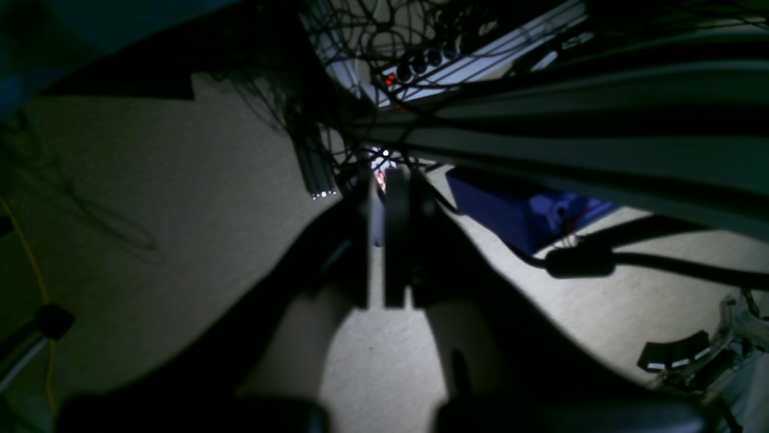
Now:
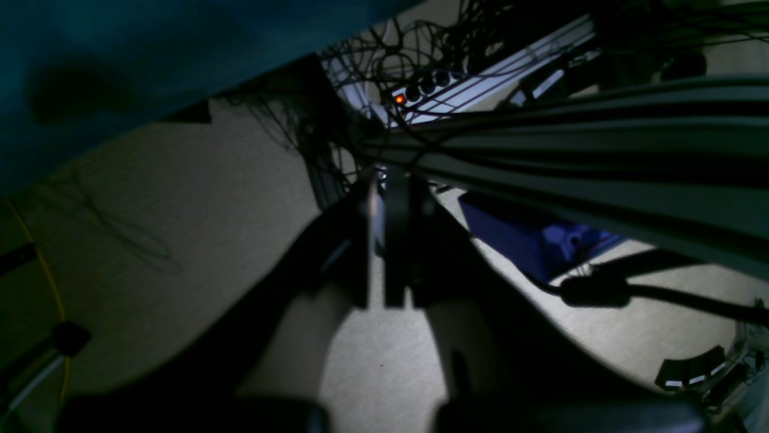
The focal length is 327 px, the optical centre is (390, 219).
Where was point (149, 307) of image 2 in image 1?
[134, 289]
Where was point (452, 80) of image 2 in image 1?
[444, 60]
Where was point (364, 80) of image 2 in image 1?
[354, 58]
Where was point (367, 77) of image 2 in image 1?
[357, 54]
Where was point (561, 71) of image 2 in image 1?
[554, 53]
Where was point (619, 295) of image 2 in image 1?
[606, 265]
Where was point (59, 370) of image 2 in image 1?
[44, 352]
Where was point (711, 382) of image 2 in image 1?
[695, 366]
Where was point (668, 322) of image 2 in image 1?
[653, 307]
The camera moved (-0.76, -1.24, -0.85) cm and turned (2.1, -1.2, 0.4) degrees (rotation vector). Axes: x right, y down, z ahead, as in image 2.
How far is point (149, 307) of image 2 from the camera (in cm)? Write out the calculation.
In image 1: (134, 289)
Lens distortion: small
Without the rotation = (134, 289) rotated by (-2.1, 1.2, -0.4) degrees = (143, 302)
Shift in x = 143 - 149 = -6 px, too small to triangulate
Depth ~ 81.4 cm
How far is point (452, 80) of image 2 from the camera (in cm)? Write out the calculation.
In image 1: (444, 60)
Lens distortion: small
Without the rotation = (444, 60) rotated by (-2.1, 1.2, -0.4) degrees = (449, 74)
Shift in y = 74 - 80 = -6 px, too small to triangulate
Depth ~ 80.9 cm
